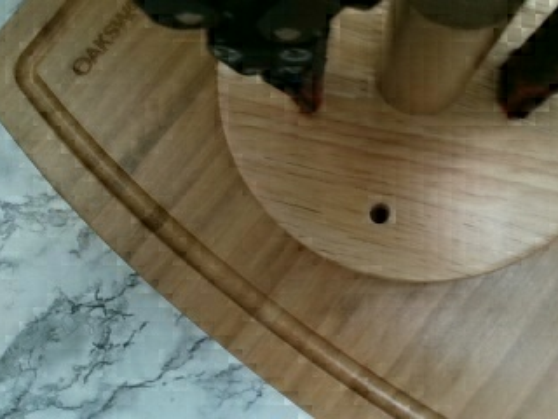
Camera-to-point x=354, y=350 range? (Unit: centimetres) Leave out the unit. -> 19.9
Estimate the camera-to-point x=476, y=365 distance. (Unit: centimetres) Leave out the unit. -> 19.3
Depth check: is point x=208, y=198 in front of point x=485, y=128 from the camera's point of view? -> nope
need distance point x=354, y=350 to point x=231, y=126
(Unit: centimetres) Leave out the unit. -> 9.3
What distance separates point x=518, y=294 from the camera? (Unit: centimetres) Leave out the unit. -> 19.4
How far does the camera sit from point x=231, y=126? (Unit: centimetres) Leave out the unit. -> 19.0
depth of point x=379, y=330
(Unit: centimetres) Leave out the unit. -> 19.8
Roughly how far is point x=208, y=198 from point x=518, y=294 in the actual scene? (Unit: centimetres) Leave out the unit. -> 12.2
